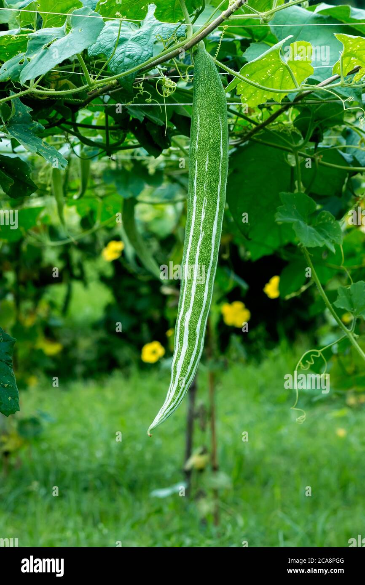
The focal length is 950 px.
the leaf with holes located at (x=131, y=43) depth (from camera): 100.1cm
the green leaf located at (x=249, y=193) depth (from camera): 135.1cm
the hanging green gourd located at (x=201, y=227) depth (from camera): 96.0cm
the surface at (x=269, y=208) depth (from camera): 137.1cm
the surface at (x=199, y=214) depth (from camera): 96.3cm
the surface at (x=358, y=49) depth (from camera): 101.2cm
